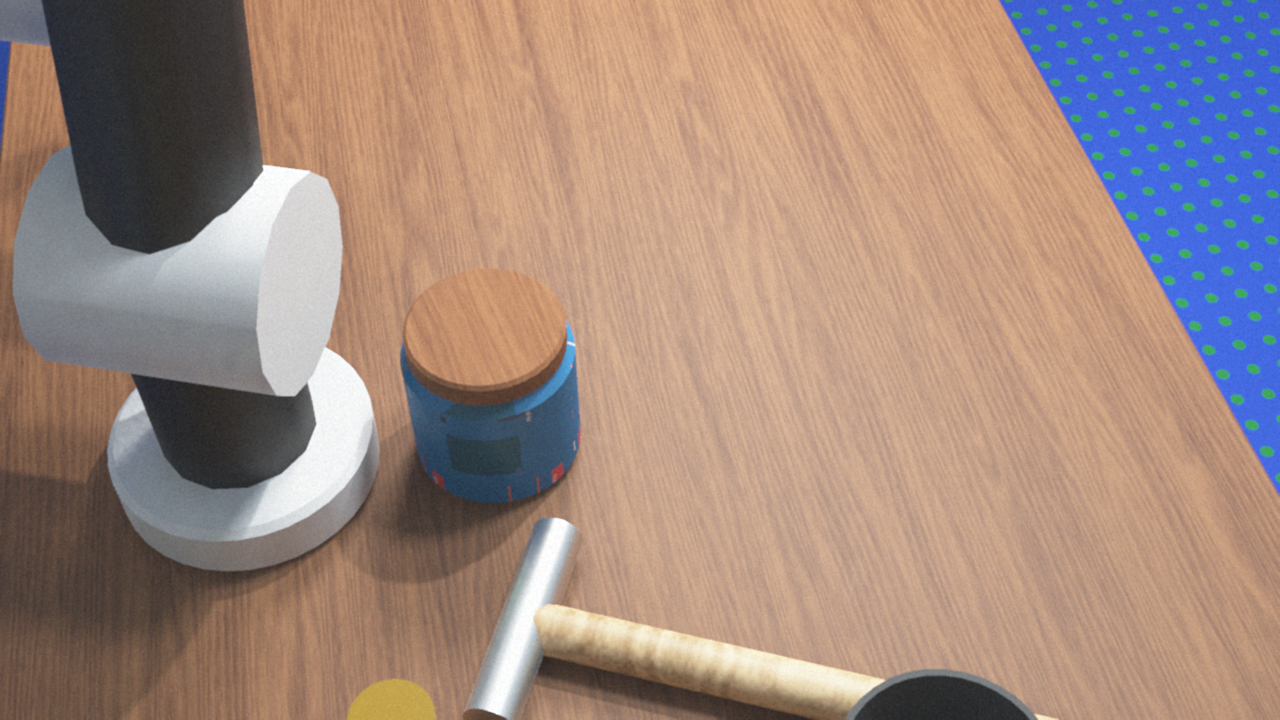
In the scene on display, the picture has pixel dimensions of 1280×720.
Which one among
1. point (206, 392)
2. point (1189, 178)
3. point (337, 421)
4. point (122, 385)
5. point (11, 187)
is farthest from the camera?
point (1189, 178)

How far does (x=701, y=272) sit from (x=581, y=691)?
285 millimetres

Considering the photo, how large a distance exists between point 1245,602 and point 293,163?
618 millimetres

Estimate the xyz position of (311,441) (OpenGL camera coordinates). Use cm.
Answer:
(-17.0, -4.2, -82.1)

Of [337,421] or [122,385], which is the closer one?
[337,421]

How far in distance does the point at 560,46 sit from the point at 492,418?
0.391 meters

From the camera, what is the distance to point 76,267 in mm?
690

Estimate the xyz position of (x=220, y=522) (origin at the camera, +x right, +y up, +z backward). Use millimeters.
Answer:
(-209, -81, -789)

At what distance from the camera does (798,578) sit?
0.805 meters

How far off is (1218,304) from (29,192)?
1446 mm

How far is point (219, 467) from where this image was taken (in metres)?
0.789

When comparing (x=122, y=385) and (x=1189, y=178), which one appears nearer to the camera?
(x=122, y=385)

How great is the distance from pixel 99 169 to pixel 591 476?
1.006 ft

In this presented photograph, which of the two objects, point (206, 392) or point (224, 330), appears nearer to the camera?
point (224, 330)

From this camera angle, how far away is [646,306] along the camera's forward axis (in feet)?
3.040

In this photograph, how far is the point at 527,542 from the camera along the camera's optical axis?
79.8 centimetres

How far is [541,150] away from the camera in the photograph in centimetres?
101.5

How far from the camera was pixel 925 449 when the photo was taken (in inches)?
33.72

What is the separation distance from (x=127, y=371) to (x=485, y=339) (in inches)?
6.67

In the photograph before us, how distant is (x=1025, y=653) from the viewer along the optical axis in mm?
775

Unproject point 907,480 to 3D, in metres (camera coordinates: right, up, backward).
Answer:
(0.142, -0.064, -0.843)

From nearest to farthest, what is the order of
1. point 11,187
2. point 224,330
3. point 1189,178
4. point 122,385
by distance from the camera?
point 224,330
point 122,385
point 11,187
point 1189,178

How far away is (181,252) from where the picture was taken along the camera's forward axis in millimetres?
683
